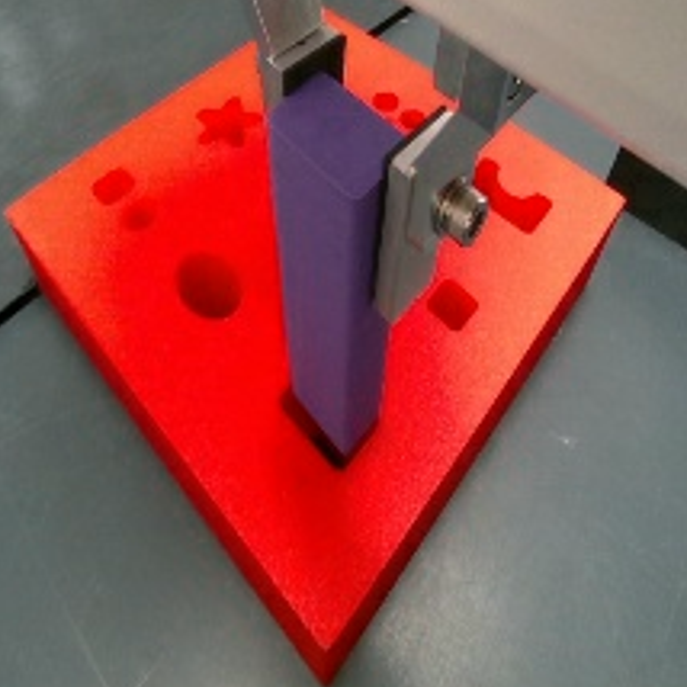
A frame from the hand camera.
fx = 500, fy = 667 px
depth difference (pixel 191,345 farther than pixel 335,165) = 102 mm
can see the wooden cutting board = no
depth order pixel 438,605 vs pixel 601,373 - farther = pixel 601,373
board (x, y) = 146,316
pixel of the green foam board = not in this picture
